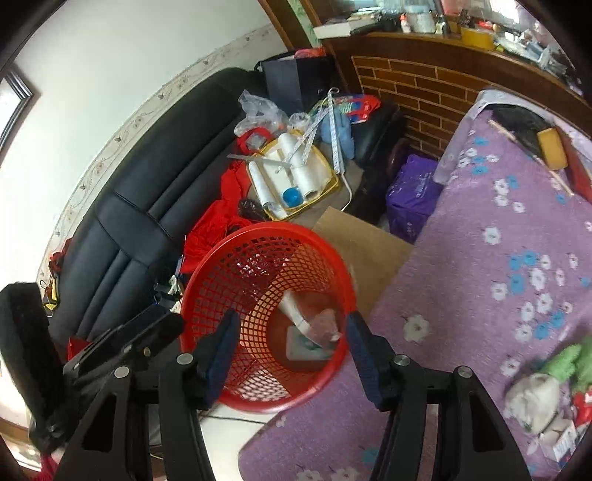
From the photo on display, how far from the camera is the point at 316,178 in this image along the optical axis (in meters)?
0.654

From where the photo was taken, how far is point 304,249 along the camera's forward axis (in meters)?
0.270

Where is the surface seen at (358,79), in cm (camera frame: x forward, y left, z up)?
(76.1, -29.9, 79.0)

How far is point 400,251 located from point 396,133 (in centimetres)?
66.2

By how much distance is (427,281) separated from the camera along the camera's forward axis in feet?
0.645

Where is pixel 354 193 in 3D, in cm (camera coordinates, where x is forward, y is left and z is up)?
(65.3, -18.9, 18.7)

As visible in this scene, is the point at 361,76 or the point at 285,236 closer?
the point at 285,236

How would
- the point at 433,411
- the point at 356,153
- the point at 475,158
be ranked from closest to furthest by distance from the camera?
the point at 433,411, the point at 475,158, the point at 356,153

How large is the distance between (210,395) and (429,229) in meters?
0.255

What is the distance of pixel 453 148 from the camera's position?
14.85 inches

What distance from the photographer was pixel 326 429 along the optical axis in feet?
0.551

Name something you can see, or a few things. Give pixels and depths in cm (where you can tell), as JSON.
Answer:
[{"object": "purple flowered tablecloth", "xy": [481, 259], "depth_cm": 17.8}, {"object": "crumpled tissue", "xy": [533, 400]}, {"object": "packet", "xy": [307, 350], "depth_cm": 34.2}, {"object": "white wrapper", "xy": [301, 322]}]

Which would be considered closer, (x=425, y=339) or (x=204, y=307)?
(x=425, y=339)

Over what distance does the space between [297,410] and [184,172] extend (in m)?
0.958

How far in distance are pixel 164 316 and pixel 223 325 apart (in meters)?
0.069

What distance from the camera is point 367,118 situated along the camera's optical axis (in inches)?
26.99

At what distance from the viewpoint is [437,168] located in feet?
1.524

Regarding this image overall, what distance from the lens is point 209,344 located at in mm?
88
